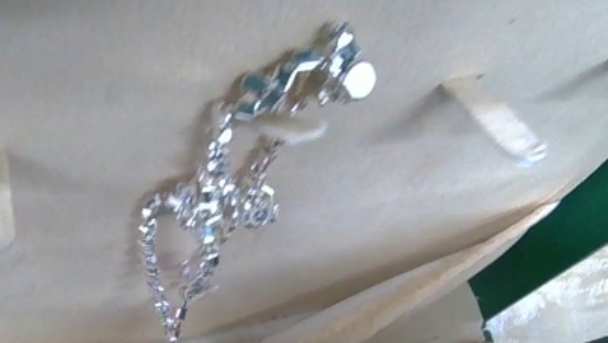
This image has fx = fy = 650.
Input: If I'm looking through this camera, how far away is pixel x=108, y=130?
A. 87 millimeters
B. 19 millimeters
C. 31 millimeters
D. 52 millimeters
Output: A.
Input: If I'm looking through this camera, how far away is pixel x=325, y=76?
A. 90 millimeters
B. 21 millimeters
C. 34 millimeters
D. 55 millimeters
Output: A.
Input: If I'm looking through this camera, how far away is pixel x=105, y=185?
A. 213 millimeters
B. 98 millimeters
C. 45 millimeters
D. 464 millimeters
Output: B.
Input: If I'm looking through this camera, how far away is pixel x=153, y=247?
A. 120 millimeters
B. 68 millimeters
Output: A.
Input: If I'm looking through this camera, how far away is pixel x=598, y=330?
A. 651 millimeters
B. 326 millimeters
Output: B.
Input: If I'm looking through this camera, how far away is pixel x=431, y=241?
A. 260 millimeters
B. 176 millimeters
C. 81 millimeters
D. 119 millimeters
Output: B.
